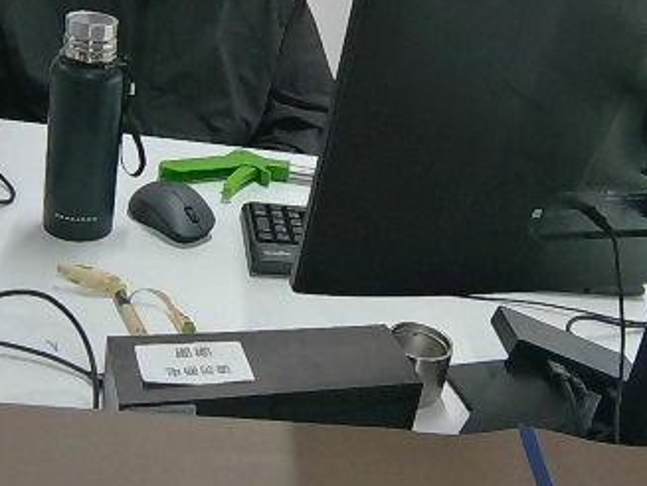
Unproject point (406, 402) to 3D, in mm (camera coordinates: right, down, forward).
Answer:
(63, 120, 703)

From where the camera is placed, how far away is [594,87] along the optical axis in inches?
24.75

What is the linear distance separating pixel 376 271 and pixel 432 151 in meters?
0.101

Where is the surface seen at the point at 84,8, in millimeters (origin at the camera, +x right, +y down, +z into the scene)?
(-338, -332, 1280)

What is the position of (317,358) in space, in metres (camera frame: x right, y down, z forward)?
(-0.004, 0.088, 0.709)

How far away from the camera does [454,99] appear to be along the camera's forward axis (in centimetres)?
59.7

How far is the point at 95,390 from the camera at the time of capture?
71.5cm

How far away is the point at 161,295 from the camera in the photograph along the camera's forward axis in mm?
865

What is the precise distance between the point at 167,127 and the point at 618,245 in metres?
0.784

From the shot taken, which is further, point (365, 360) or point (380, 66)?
point (365, 360)

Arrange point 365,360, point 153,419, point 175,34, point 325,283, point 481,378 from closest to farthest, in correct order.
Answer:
1. point 153,419
2. point 325,283
3. point 365,360
4. point 481,378
5. point 175,34

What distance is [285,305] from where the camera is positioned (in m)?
0.894

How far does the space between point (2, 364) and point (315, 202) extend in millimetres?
310

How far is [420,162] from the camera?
61.8 cm

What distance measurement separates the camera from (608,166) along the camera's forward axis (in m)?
0.673

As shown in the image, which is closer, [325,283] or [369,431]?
[369,431]

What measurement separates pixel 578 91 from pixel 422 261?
6.45 inches

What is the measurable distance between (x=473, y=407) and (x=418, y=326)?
82mm

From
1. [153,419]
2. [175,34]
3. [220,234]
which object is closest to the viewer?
[153,419]

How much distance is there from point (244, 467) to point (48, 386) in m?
0.261

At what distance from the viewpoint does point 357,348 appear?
2.393ft

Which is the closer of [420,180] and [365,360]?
[420,180]

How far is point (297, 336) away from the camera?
729mm
